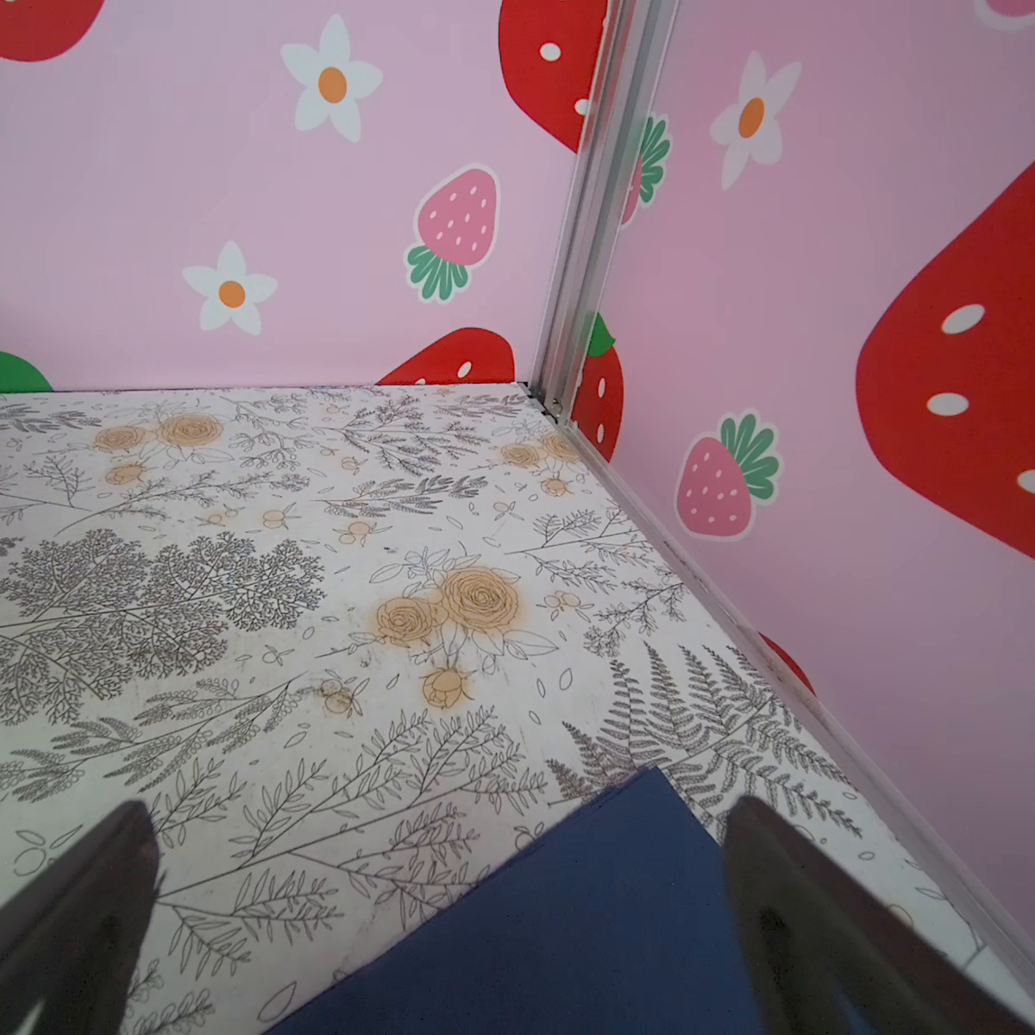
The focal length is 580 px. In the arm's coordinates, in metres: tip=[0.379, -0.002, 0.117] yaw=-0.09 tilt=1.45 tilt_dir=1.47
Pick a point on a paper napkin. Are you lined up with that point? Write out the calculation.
Paper napkin: at (590, 913)
Spot straight below the gripper: below the image
Gap right in the image ≈ 0.063 m
Gap up in the image ≈ 0.036 m
Image right, in the arm's axes = (cos(yaw), sin(yaw)) = (cos(-0.09), sin(-0.09)) = (0.996, -0.090)
Image up, in the arm's axes = (-sin(yaw), cos(yaw)) = (0.090, 0.996)
Move = gap right * image right + gap up * image up = 0.063 * (0.996, -0.090) + 0.036 * (0.090, 0.996) = (0.066, 0.030) m
Target = tip + move = (0.379, -0.002) + (0.066, 0.030) = (0.445, 0.028) m
Length of the move = sqrt(0.066^2 + 0.030^2) = 0.072 m
Lined up (within 0.02 m)? 0.072 >= 0.02, so no
